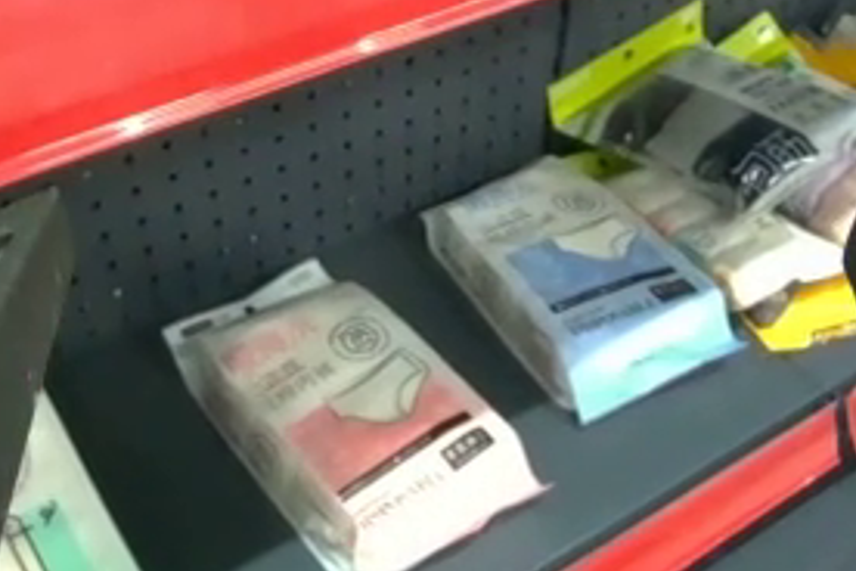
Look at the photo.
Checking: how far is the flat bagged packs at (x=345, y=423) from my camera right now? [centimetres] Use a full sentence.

The z-distance from the camera to the flat bagged packs at (x=345, y=423) is 58.6 cm.

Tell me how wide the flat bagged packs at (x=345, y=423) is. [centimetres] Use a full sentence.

The flat bagged packs at (x=345, y=423) measures 13.0 cm across.

